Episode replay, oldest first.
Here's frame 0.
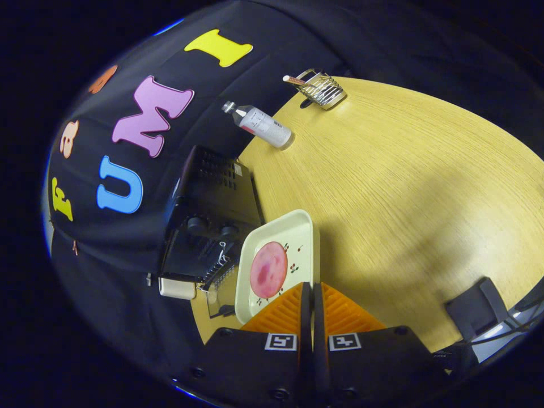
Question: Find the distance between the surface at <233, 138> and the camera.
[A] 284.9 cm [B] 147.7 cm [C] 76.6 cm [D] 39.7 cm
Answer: C

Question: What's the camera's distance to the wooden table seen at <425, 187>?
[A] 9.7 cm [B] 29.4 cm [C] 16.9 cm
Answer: C

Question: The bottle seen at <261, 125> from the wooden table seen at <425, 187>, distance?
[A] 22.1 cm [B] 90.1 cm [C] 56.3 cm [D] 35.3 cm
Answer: D

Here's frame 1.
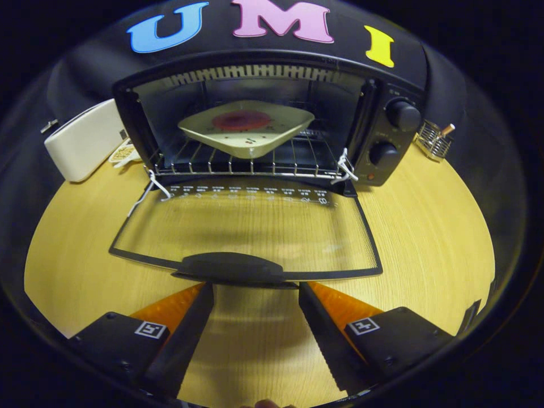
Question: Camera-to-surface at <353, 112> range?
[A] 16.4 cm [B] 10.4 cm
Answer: A

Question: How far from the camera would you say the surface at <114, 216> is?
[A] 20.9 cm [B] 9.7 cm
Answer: A

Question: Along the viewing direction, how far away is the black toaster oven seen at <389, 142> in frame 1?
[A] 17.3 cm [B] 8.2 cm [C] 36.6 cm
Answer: A

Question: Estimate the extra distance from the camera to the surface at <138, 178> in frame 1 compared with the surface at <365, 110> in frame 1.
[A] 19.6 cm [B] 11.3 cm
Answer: B

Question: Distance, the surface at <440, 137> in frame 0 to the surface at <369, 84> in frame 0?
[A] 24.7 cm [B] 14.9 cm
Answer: A

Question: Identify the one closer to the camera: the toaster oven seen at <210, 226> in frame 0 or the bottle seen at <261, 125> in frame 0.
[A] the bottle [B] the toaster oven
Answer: B

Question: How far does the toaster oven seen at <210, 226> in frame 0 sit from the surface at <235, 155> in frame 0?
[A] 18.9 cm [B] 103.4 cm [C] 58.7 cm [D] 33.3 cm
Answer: C

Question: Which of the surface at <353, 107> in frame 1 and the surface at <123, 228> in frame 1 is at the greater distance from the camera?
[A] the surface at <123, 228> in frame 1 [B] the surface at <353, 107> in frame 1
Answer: A

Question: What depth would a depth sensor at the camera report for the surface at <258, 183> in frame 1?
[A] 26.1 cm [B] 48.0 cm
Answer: A

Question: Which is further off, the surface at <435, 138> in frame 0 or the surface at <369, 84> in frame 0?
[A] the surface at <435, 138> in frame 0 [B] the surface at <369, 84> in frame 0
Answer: B

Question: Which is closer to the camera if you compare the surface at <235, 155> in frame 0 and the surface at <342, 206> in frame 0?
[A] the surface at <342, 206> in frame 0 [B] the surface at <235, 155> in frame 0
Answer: A

